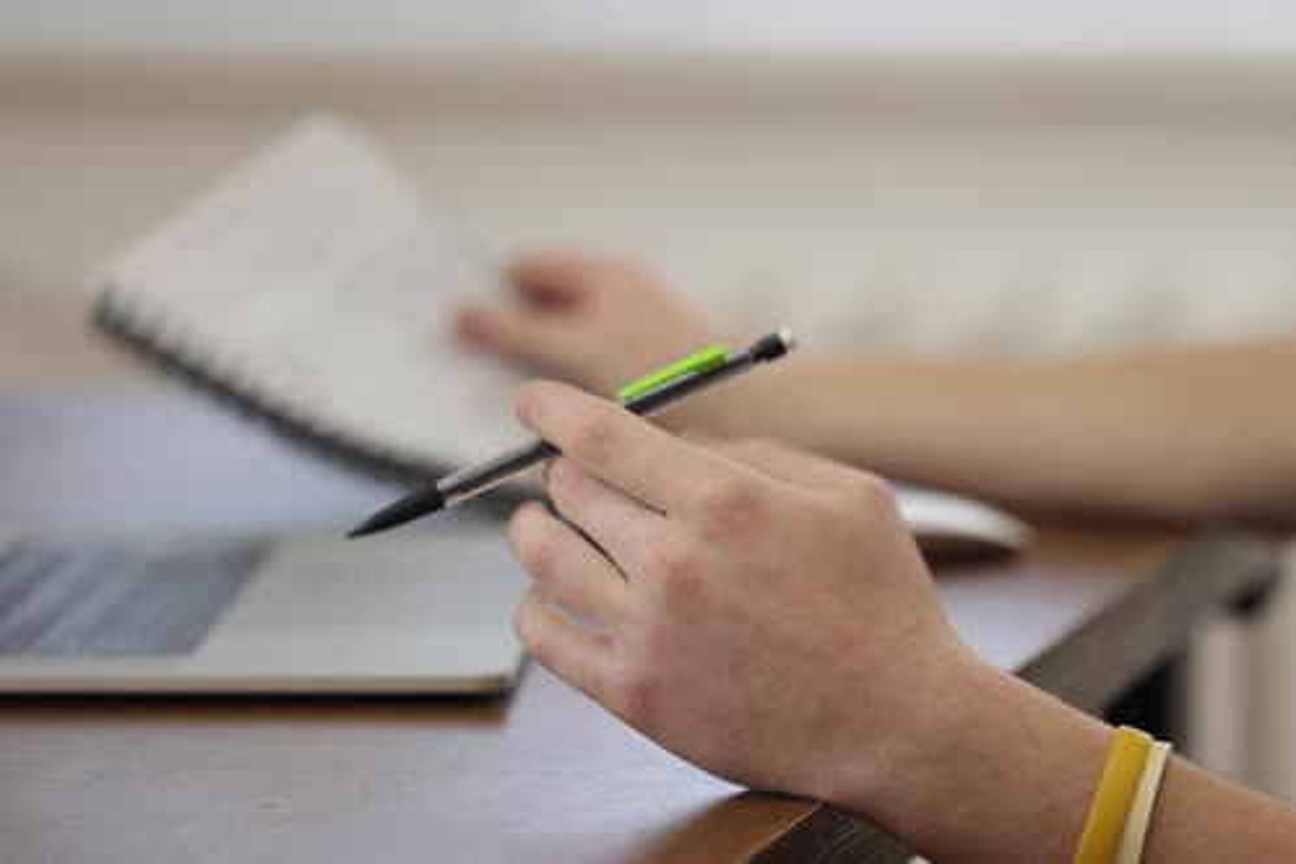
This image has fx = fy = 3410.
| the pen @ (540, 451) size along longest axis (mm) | 135 |
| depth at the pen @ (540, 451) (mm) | 923 |
